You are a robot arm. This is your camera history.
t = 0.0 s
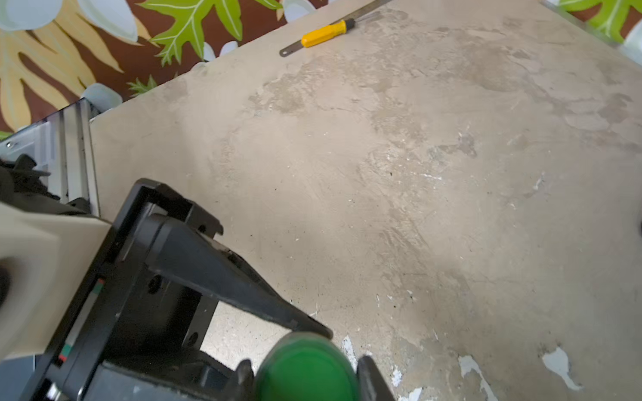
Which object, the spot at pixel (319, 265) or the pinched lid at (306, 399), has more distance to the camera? spot at pixel (319, 265)
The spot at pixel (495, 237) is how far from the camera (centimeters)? 31
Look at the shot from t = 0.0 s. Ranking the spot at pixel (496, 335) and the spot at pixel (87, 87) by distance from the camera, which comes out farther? spot at pixel (87, 87)
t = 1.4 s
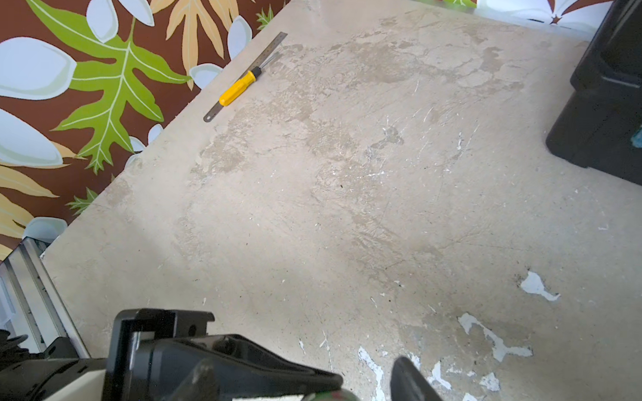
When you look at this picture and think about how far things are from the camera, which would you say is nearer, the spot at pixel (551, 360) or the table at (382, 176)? spot at pixel (551, 360)
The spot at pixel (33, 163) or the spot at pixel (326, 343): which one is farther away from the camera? spot at pixel (33, 163)
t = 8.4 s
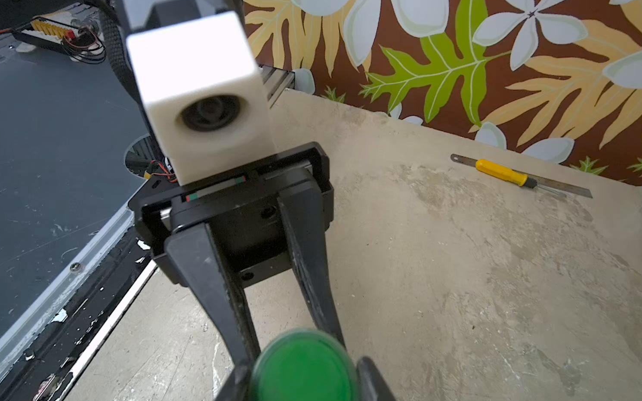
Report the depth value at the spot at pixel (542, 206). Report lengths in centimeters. 47
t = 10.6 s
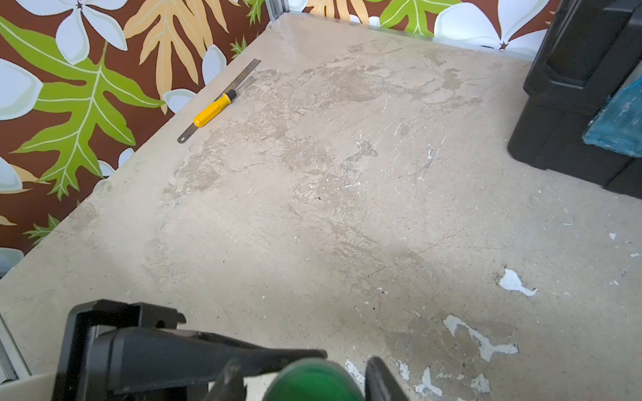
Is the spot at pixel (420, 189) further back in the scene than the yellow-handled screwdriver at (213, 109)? No.
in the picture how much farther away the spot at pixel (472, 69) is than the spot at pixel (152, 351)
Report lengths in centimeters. 36
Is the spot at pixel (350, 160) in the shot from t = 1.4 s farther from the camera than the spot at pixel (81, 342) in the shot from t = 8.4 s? Yes.
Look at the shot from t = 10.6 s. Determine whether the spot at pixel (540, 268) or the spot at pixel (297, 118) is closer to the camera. spot at pixel (540, 268)
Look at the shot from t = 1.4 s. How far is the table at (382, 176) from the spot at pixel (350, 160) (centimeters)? 5
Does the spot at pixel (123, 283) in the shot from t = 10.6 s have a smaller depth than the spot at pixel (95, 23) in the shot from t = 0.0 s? Yes.
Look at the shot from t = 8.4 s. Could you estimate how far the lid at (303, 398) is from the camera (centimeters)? 8
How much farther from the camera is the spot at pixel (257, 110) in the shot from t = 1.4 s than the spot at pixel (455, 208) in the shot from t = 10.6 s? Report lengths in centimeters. 13
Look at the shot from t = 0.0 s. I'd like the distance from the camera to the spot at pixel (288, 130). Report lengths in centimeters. 41
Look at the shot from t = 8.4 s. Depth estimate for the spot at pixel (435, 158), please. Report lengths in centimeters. 51
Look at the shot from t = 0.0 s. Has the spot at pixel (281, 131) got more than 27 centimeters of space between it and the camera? Yes.
